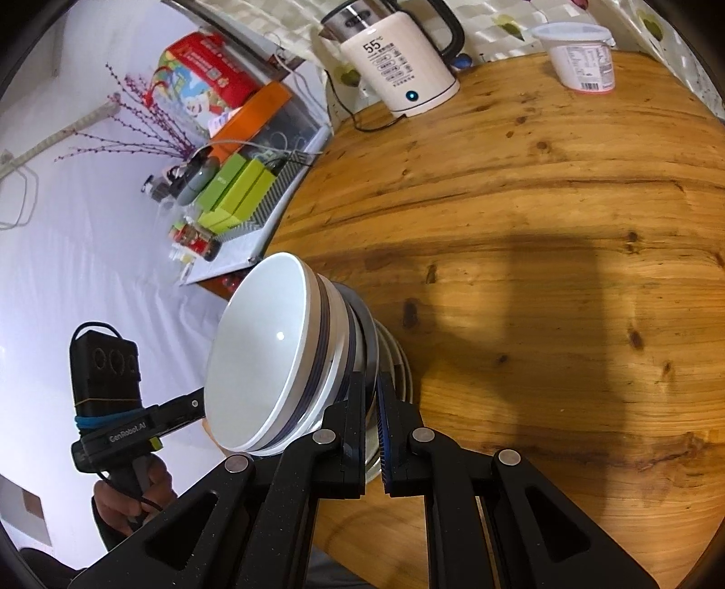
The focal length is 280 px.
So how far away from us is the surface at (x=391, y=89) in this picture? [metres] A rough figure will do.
Approximately 0.36 m.

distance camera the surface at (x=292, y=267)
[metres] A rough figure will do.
Close to 0.14 m.

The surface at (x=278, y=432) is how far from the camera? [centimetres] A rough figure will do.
Roughly 11 cm.

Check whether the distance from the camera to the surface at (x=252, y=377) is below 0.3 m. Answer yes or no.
Yes

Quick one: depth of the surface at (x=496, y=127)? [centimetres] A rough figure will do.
It's roughly 26 cm from the lens.

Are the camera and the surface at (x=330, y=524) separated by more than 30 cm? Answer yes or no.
No

